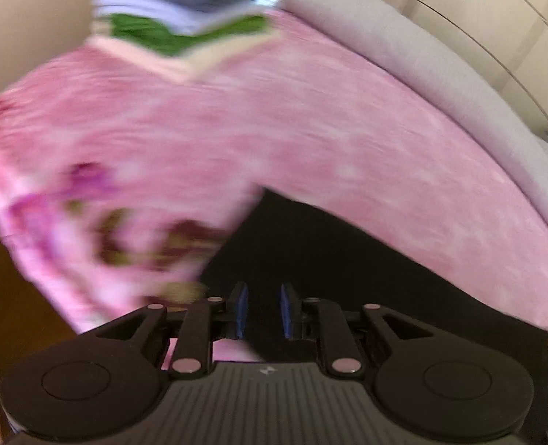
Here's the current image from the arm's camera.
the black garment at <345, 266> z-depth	25 centimeters.
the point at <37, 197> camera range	18 centimeters.
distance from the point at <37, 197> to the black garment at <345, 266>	30 centimeters.
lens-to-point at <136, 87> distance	29 centimeters.
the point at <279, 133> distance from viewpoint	33 centimeters.
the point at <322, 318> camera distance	9 centimeters.
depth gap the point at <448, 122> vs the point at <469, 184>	12 centimeters.
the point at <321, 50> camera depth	54 centimeters.
